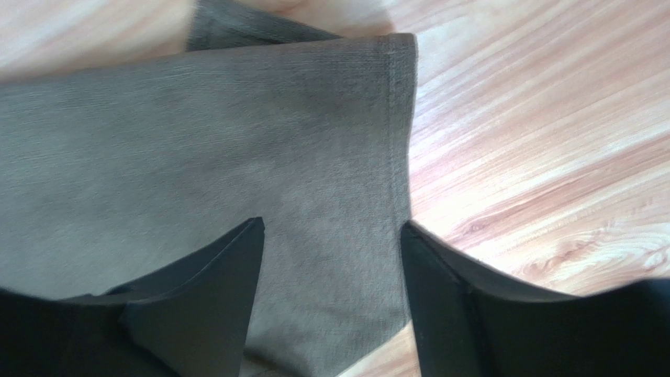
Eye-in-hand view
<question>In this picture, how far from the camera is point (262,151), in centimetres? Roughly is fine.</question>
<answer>17 centimetres</answer>
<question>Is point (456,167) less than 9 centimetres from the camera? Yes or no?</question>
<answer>no</answer>
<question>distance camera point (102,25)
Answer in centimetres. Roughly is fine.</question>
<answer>15 centimetres</answer>
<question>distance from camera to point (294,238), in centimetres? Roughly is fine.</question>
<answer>20 centimetres</answer>
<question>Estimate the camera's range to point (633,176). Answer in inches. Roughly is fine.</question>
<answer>8 inches</answer>
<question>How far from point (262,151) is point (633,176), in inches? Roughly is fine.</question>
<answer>8 inches</answer>
